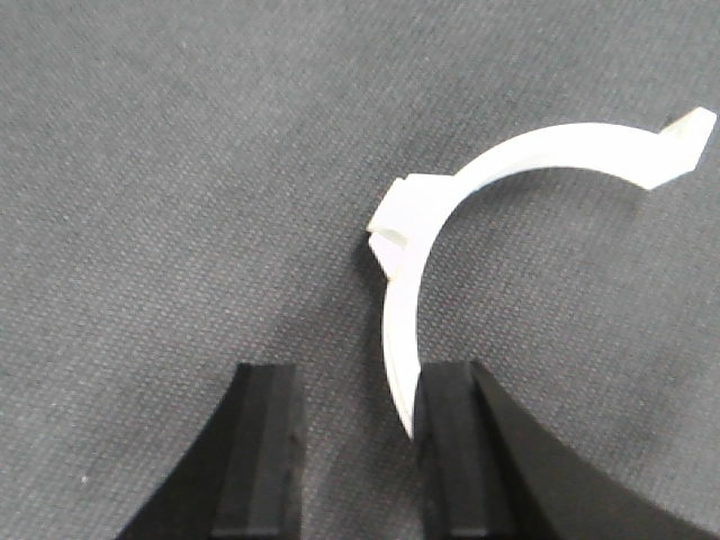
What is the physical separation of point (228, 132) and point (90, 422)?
0.089m

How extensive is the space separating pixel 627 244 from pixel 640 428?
0.177ft

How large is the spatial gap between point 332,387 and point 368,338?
0.017 metres

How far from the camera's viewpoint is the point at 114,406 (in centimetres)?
15.1

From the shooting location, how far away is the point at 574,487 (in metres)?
0.069

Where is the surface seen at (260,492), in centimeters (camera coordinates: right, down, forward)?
(-1.3, 3.1, 7.3)

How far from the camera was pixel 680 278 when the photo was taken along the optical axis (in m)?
0.171

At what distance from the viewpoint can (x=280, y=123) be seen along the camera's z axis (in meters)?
0.170

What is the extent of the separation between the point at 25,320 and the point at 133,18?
3.71 inches

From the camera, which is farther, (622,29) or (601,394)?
(622,29)

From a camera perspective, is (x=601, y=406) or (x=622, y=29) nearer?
(x=601, y=406)

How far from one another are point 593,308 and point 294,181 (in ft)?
0.318

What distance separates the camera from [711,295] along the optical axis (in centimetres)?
17.1

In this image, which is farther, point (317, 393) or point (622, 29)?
point (622, 29)

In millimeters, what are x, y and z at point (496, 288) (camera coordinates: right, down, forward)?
(41, 11, 166)

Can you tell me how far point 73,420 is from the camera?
150mm

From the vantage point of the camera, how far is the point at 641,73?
182 mm

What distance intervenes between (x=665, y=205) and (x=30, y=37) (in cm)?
19.9

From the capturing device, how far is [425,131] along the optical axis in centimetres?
17.3

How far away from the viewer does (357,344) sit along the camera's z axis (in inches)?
6.28

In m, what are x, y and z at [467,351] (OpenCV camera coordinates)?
(0.032, 0.029, 0.162)
